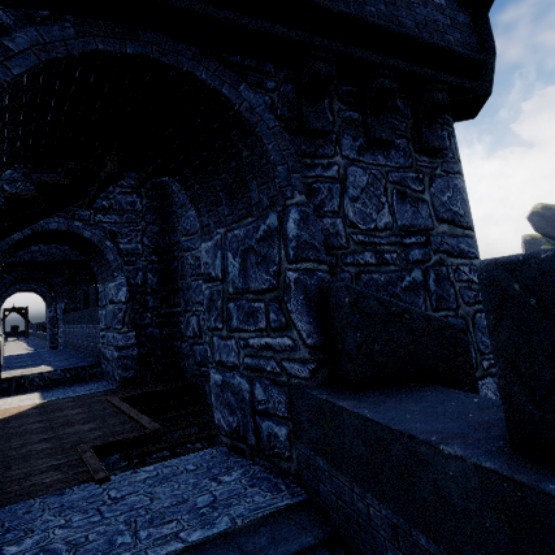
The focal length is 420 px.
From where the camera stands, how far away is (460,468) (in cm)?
222

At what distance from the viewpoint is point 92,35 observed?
10.6 ft

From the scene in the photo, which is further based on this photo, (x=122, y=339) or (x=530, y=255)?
(x=122, y=339)

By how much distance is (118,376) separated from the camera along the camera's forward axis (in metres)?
10.6

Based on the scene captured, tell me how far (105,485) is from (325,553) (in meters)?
2.64

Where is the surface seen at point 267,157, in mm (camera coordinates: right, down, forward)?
(-118, -1260, 4227)

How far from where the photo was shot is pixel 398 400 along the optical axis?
3313 mm

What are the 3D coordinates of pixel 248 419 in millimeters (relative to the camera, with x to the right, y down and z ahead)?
(-361, 1623, 5078)

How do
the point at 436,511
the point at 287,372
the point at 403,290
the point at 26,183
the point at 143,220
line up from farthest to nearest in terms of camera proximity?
the point at 143,220, the point at 26,183, the point at 403,290, the point at 287,372, the point at 436,511

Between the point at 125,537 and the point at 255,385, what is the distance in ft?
6.15

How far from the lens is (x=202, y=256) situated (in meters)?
5.97

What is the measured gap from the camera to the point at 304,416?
4.02 meters

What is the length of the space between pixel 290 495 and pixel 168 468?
1.71 meters

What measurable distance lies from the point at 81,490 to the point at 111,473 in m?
6.64

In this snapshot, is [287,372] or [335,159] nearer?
[287,372]

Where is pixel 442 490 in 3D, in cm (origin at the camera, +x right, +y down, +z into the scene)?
(83, 108, 237)

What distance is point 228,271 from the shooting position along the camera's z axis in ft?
17.4

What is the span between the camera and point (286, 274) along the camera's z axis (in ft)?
14.0

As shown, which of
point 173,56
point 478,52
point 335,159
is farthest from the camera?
point 478,52

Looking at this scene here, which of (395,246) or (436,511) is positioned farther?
(395,246)

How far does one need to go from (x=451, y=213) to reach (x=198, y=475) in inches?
181

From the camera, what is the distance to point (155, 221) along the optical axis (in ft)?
38.2

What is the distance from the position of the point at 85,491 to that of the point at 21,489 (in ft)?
2.66
